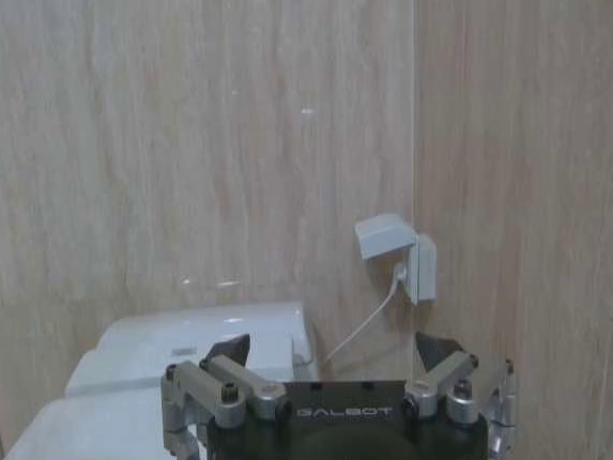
[request] What distance separates the point at x=103, y=98 from the camera (millimetres)? Just the number.
[reply] 753
[request] Give the pixel coordinates of any lid.
[reply] x=93, y=447
